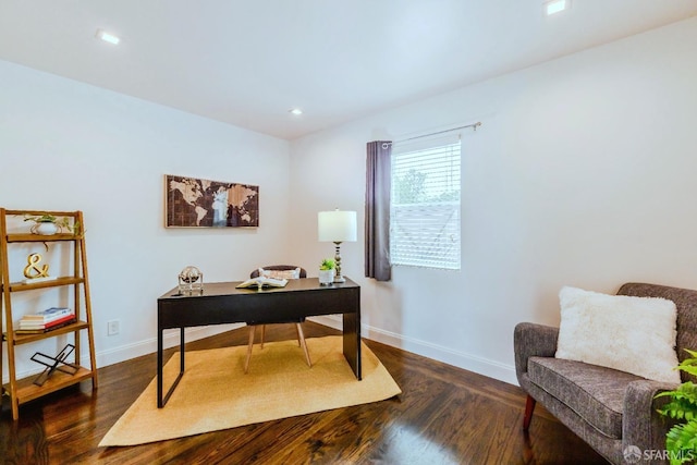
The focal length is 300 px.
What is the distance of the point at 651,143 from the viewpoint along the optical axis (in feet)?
6.08

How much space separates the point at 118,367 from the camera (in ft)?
8.54

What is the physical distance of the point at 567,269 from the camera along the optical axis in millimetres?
2127

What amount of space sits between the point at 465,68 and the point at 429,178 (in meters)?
0.92

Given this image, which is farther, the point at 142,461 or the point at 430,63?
the point at 430,63

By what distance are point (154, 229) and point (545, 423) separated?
11.6ft

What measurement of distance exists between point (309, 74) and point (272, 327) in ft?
9.05

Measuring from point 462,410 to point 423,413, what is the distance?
275mm

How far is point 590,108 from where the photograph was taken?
204 cm

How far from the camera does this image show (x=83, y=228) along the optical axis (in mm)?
2334

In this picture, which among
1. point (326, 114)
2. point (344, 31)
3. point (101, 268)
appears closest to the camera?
point (344, 31)

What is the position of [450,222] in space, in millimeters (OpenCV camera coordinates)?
(915, -88, 2691)

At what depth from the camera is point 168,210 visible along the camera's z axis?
3012 millimetres

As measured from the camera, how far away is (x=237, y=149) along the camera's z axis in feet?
11.9

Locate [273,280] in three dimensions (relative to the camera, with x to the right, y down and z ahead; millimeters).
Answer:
(-596, 383, 2393)

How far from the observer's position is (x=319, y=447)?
1663mm

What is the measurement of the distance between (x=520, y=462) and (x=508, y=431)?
0.24m

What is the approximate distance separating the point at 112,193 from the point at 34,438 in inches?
72.6

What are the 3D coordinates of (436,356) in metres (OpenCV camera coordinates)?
(0.80, 1.14, 2.75)

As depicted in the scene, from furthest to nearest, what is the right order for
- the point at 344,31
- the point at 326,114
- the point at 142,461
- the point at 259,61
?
the point at 326,114, the point at 259,61, the point at 344,31, the point at 142,461

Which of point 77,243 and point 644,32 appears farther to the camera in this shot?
point 77,243

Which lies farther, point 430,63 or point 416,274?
point 416,274

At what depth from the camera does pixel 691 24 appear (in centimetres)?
175
